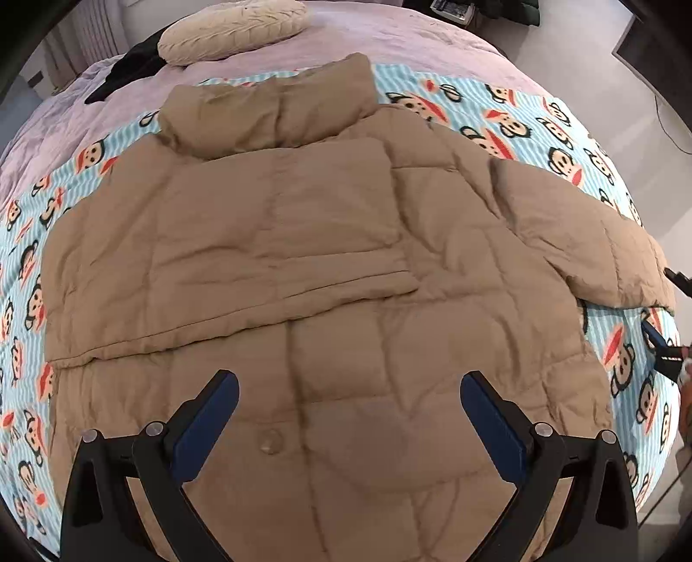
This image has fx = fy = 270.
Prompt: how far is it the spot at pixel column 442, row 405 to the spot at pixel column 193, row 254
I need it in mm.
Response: 193 mm.

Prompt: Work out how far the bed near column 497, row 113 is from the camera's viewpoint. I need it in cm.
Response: 30.0 cm.

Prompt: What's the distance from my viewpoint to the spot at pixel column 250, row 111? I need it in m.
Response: 0.191 m.

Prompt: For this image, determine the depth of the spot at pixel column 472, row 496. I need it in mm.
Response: 127 mm.

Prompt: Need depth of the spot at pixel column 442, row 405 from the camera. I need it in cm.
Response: 15.0 cm.

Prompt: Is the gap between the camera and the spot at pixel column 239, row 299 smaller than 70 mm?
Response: No.

